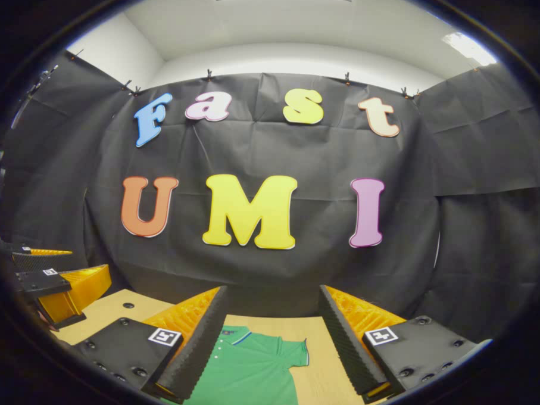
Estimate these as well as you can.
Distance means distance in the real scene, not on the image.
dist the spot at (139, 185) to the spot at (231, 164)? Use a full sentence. Going straight from the spot at (139, 185) to the spot at (231, 164) covers 453 mm.
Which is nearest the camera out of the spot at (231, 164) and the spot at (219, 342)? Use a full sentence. Of the spot at (219, 342) and the spot at (231, 164), the one nearer the lens is the spot at (219, 342).
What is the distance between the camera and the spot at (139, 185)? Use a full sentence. The distance from the camera to the spot at (139, 185) is 723 mm.
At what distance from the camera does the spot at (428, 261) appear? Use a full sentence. The distance between the lens and the spot at (428, 261) is 662 mm.
